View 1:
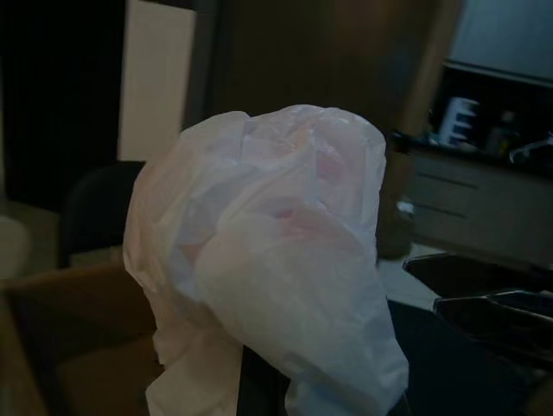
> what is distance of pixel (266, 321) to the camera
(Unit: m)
0.070 m
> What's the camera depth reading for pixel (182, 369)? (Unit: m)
0.106 m
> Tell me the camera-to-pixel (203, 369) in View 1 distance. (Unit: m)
0.098 m
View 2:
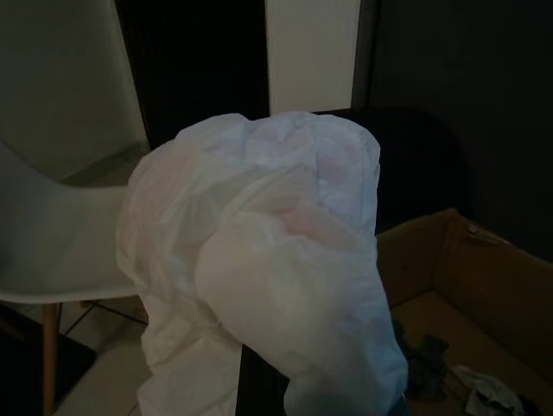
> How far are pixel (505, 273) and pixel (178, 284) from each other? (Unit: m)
0.532 m
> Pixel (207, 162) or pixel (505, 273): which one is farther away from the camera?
pixel (505, 273)
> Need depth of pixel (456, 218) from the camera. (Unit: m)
0.546 m
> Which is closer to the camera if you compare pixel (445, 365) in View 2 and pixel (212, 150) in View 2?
pixel (212, 150) in View 2
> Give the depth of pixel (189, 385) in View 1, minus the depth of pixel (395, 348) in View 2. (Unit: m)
0.021 m
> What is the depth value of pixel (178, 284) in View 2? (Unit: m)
0.095 m
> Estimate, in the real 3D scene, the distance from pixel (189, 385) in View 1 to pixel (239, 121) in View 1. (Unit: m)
0.077 m
